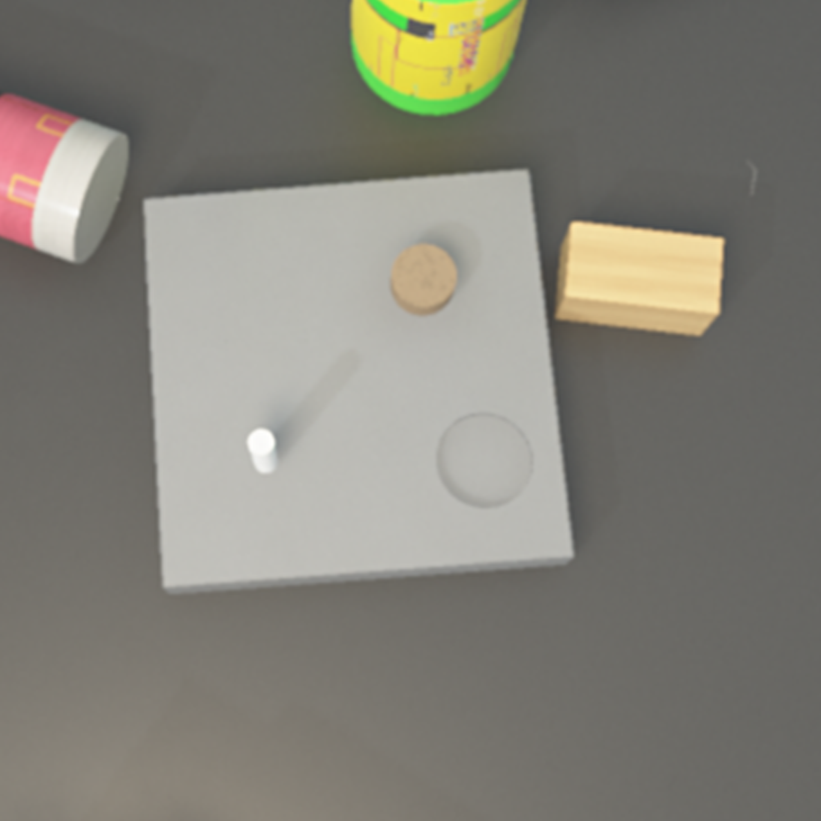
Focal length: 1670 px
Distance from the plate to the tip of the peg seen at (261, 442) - 3.5 centimeters
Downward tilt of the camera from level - 78 degrees
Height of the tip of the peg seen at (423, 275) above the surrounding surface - 1.2 centimeters
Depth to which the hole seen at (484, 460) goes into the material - 0.3 centimeters
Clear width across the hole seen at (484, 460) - 3.2 centimeters
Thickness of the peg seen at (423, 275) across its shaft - 2.2 centimeters
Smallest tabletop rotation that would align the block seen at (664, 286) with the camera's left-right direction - 6 degrees
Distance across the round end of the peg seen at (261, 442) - 0.8 centimeters
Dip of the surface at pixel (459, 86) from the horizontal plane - 90 degrees
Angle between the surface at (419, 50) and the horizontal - 90 degrees
